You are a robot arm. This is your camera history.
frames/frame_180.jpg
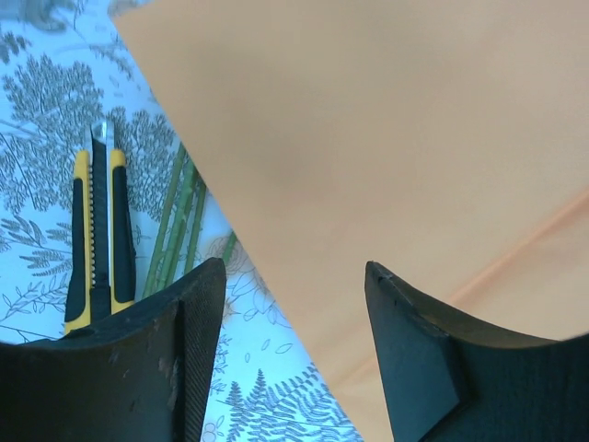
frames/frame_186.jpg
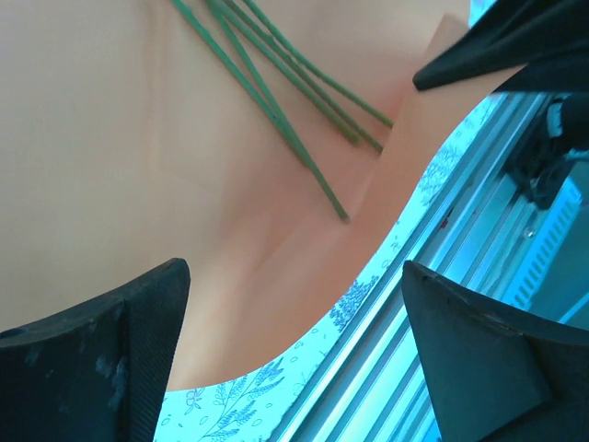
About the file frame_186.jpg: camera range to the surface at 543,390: 64 mm.
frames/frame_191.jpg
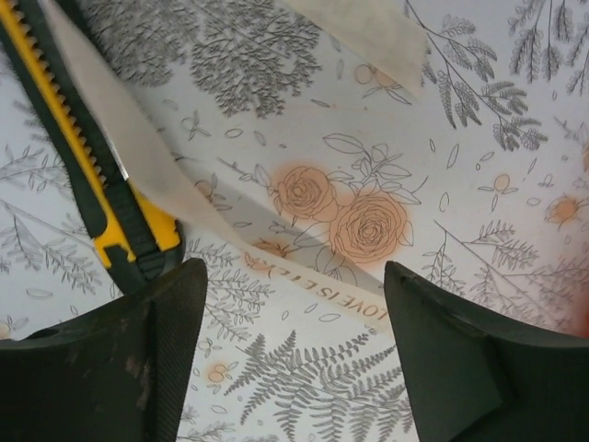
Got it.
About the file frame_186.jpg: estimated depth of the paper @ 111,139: 218 mm.
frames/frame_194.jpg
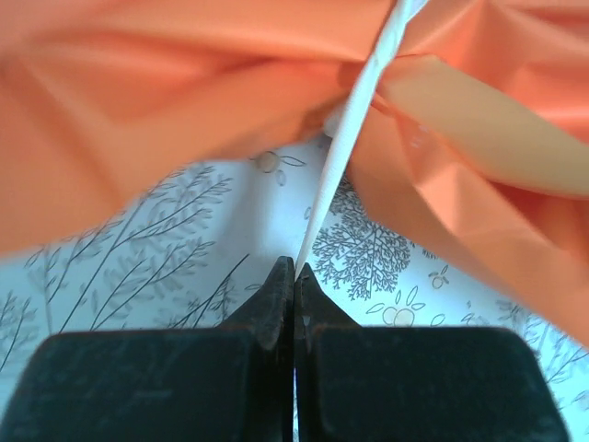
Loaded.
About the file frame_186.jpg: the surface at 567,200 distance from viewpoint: 396 mm.
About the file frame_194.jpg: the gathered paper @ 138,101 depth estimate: 123 mm.
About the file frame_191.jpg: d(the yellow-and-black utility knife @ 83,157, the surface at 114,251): 42 mm.
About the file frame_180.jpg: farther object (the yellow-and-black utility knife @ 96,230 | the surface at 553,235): The surface at 553,235.
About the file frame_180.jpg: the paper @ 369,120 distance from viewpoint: 285 mm.
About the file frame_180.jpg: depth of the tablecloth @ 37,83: 238 mm.
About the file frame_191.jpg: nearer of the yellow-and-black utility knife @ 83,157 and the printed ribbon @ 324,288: The yellow-and-black utility knife.
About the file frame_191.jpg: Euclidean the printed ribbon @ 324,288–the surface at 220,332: 64 mm.
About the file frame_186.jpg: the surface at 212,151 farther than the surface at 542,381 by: 178 mm.
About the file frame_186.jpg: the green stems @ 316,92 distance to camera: 277 mm.
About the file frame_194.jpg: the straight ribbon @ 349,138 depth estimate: 121 mm.
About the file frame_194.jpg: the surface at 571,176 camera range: 99 mm.
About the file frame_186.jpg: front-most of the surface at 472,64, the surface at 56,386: The surface at 56,386.
